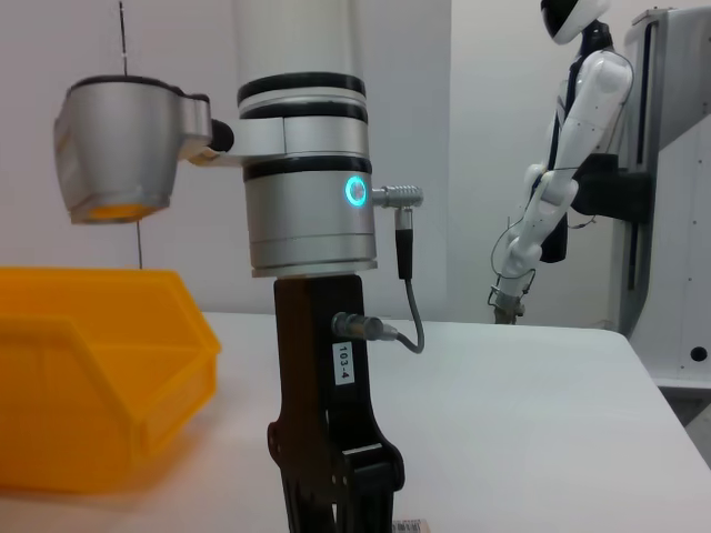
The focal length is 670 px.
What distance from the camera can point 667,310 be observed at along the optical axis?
1874mm

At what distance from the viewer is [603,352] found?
67.8 cm

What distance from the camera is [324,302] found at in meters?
0.271

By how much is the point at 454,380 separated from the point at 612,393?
13.2 cm

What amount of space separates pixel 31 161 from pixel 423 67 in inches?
20.18

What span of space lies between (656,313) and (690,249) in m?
0.196

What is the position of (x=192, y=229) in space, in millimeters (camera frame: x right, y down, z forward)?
(-200, -52, 872)

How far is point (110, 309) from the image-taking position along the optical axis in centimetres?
52.8

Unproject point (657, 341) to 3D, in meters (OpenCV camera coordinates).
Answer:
(0.858, 0.201, 1.898)

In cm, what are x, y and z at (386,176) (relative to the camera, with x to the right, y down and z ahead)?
(4.6, -11.3, 81.5)

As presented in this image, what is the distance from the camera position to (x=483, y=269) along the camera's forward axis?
2.459 meters

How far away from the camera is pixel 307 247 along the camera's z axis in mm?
262

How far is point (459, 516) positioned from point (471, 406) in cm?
16.1

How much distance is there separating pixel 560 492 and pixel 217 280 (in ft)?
1.829

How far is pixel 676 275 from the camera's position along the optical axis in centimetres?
185.2

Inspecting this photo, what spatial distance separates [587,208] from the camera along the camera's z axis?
75.46 inches

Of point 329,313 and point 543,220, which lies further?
point 543,220

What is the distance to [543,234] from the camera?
6.087ft

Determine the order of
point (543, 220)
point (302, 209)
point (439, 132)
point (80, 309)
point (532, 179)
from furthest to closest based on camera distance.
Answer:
point (532, 179) > point (543, 220) > point (439, 132) > point (80, 309) > point (302, 209)

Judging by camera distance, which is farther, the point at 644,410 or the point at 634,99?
the point at 634,99

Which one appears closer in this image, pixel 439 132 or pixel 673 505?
pixel 673 505

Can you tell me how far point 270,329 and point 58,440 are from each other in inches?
15.03

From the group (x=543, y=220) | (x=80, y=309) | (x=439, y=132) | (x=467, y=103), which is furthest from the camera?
(x=467, y=103)
